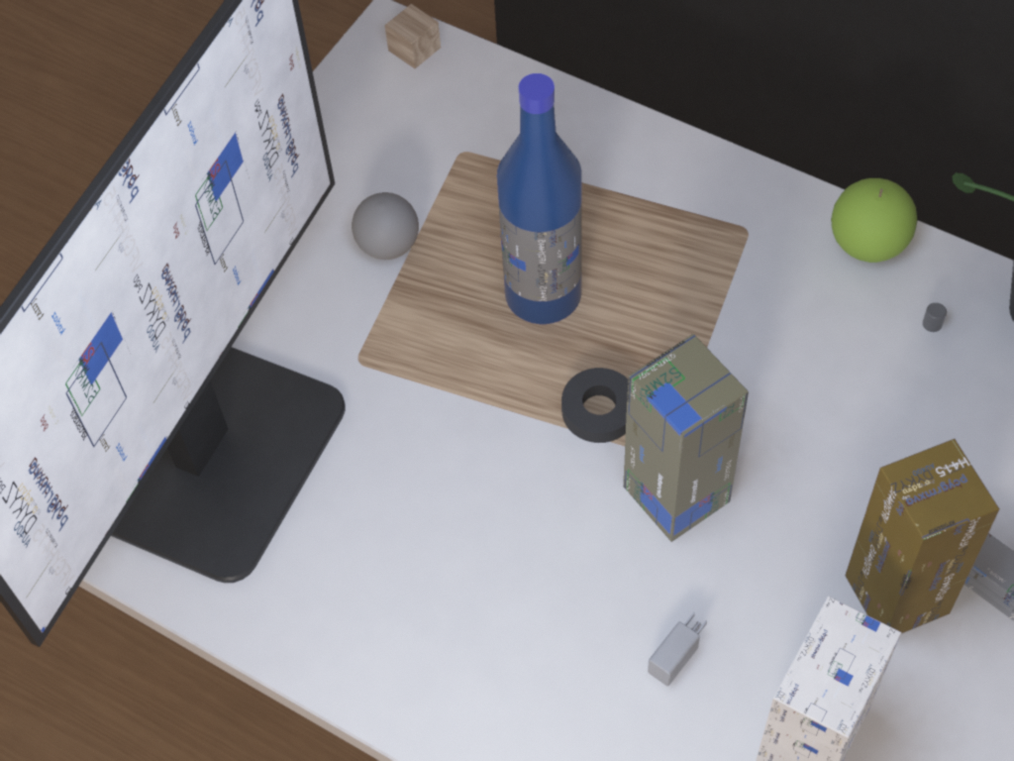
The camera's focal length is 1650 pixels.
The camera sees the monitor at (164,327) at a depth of 1.33 m.
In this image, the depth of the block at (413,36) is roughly 1.75 m.
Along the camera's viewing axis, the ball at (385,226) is 1.60 m out.
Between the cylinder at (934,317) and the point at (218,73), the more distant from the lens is the cylinder at (934,317).
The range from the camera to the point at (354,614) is 1.45 m.
